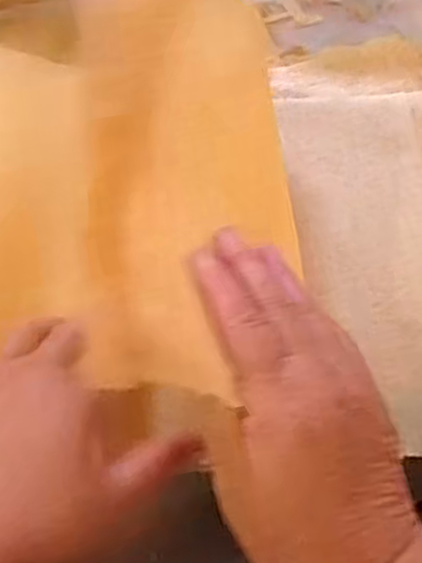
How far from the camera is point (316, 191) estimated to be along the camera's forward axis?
0.515 meters

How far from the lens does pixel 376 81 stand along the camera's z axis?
0.569 m

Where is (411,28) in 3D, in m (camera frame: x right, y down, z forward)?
(0.165, -0.207, 0.593)

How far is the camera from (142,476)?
1.166 feet

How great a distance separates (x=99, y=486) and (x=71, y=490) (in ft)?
0.042

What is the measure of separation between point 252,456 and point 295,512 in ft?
0.087

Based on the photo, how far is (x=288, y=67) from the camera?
57.2 cm

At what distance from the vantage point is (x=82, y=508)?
33.9 centimetres

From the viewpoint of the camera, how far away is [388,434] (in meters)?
0.348

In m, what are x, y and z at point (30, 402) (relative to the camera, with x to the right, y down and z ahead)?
(-0.088, 0.058, 0.374)

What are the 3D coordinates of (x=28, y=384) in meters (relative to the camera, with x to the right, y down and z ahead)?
(-0.091, 0.051, 0.381)

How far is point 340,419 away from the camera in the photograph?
32.6 cm

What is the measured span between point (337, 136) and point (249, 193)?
0.151 meters

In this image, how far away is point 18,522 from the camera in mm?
327

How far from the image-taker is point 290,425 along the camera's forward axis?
1.030 ft

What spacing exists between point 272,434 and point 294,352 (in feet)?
0.133

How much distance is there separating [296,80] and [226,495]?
0.340 metres
